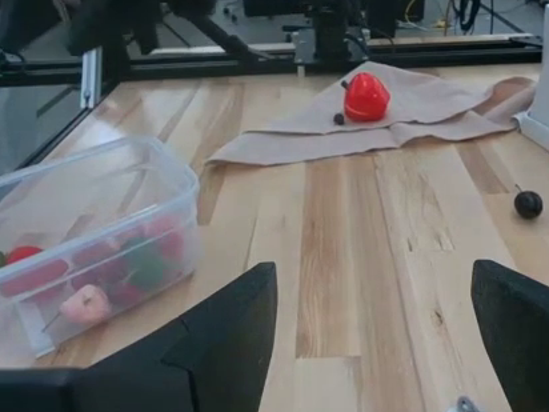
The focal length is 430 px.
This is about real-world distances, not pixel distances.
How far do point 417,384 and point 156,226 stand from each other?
0.20 m

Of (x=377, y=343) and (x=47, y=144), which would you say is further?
(x=47, y=144)

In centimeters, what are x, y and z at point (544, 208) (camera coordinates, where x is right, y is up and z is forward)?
(25.7, -0.3, 38.1)

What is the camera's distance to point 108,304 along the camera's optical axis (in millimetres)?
324

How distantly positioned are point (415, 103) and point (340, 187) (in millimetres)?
216

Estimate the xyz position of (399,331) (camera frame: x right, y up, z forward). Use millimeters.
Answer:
(89, -89, 298)

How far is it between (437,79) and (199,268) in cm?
46.0

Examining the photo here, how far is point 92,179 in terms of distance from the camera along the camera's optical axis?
1.270ft

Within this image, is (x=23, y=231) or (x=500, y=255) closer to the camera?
(x=500, y=255)

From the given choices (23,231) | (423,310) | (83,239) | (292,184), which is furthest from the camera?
(292,184)

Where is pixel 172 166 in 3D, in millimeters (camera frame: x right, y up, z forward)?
(-78, 31, 354)

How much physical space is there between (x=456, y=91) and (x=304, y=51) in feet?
0.94

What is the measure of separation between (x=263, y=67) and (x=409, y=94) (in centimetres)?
27.1

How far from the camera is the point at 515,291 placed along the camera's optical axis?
0.08 meters

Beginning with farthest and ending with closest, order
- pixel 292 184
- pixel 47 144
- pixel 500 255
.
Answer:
pixel 47 144
pixel 292 184
pixel 500 255

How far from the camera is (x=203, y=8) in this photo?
1.131ft

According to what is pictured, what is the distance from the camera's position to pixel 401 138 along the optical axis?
508 millimetres

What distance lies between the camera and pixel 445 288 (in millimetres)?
322

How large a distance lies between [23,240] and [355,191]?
29.4 centimetres

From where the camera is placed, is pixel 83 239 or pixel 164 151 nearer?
pixel 83 239

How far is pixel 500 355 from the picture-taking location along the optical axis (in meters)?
0.09

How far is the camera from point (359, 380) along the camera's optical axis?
273 millimetres

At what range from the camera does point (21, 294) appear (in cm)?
27.8
